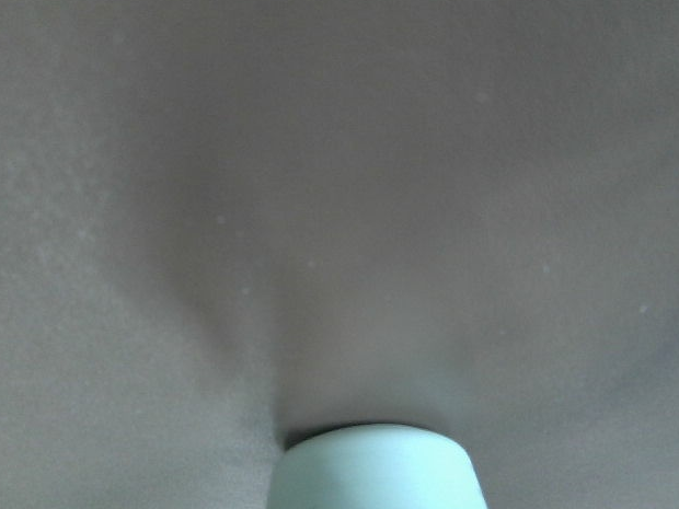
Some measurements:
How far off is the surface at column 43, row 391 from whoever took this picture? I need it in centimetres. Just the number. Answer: 11.5
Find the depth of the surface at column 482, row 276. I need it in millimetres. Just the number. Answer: 92
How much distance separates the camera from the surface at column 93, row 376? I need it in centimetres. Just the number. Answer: 11.1
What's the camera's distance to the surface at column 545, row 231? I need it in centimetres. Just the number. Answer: 8.3
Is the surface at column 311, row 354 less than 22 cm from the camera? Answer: yes
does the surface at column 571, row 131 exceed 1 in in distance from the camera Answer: yes
